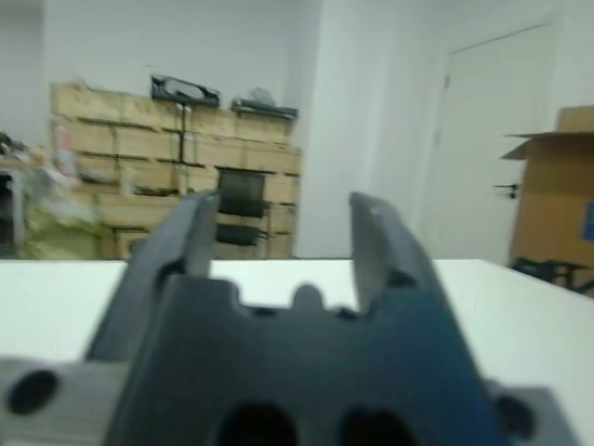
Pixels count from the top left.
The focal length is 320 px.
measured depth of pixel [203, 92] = 291.7 cm.
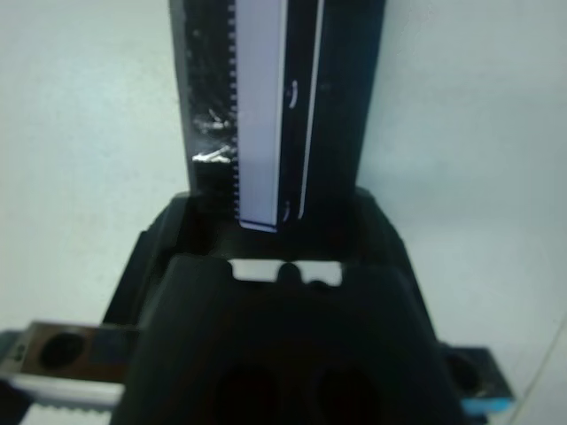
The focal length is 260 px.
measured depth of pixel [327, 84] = 7.9 cm.
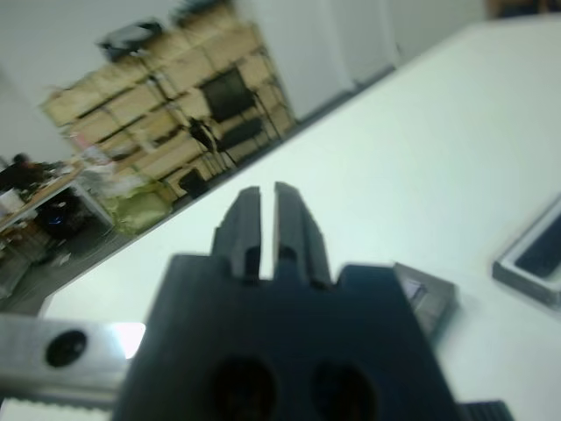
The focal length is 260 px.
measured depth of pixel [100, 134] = 272.9 cm.
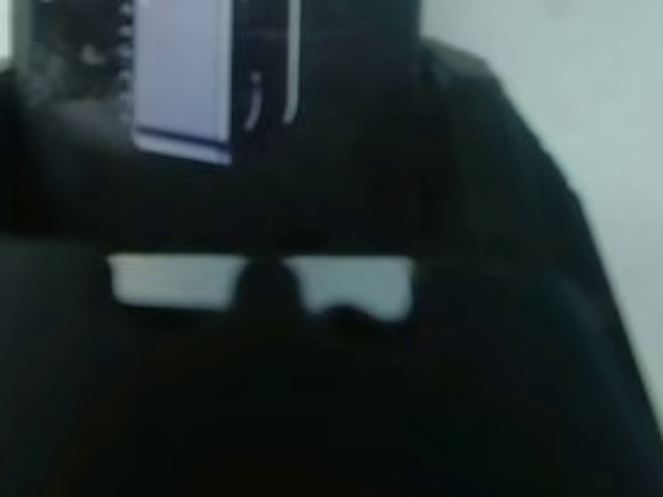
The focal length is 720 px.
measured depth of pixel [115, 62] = 8.6 cm.
